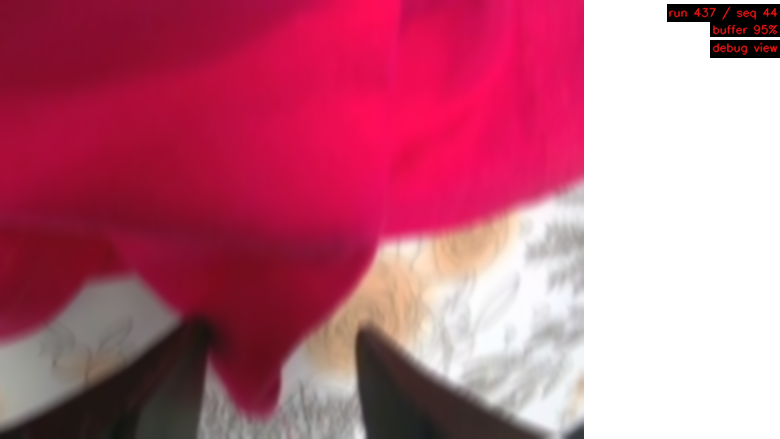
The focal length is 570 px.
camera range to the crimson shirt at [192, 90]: 9.5 centimeters
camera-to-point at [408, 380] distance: 10.0 centimeters
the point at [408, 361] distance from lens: 11.2 centimeters
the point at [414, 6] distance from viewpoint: 13.5 centimeters
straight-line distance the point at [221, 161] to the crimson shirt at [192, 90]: 1.3 centimeters
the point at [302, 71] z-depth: 10.0 centimeters
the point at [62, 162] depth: 9.1 centimeters
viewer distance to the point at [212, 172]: 9.9 centimeters
